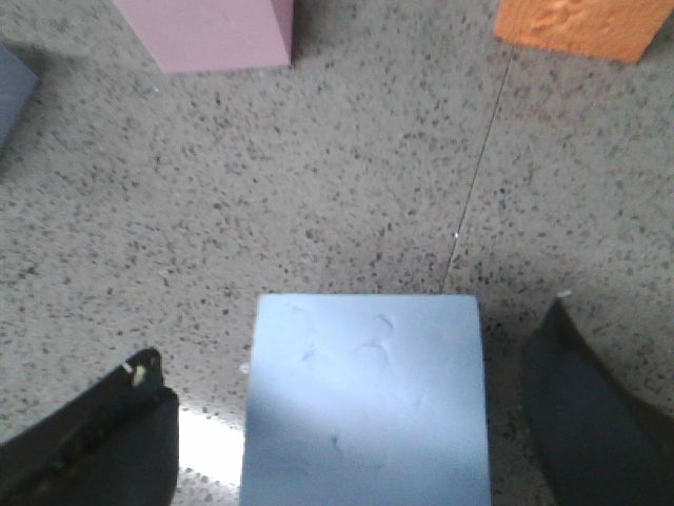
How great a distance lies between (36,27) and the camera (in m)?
0.261

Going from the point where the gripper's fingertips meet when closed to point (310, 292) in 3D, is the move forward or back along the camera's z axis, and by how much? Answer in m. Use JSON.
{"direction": "forward", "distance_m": 0.085}

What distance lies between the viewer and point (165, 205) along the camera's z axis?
22.1 centimetres

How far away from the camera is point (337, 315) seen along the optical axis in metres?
0.139

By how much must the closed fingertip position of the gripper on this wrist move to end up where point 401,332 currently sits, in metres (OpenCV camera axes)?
(0.015, -0.008, 0.019)

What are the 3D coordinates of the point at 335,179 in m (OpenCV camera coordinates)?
(0.001, -0.025, 0.215)

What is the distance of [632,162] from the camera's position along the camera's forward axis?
20.2 cm

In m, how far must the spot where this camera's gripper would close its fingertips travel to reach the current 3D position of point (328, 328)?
0.023

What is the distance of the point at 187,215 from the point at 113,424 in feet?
0.449

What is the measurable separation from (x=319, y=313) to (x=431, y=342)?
0.030 m

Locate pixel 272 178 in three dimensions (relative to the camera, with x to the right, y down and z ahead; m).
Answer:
(-0.026, -0.026, 0.219)

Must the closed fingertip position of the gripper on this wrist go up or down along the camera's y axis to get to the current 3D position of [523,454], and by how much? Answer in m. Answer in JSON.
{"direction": "down", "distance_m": 0.040}

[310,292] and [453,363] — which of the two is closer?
[453,363]

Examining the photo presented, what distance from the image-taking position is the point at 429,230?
0.203 m

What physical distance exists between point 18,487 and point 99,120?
20.3cm

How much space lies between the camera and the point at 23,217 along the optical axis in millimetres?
228

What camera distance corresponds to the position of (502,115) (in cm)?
21.5

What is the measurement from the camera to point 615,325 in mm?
184

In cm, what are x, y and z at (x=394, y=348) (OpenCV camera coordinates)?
(1.6, 2.8, 13.4)

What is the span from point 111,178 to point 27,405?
0.316 ft

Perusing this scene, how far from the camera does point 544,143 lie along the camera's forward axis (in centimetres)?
20.9

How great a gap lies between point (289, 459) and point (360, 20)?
0.626 feet

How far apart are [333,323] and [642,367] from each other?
0.115m

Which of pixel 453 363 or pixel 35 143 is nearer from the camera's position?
pixel 453 363

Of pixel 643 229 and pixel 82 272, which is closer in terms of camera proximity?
pixel 643 229

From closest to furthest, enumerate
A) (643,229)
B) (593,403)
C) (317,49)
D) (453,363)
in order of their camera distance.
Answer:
(593,403) < (453,363) < (643,229) < (317,49)

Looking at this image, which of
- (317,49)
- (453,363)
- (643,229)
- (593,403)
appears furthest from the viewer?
(317,49)
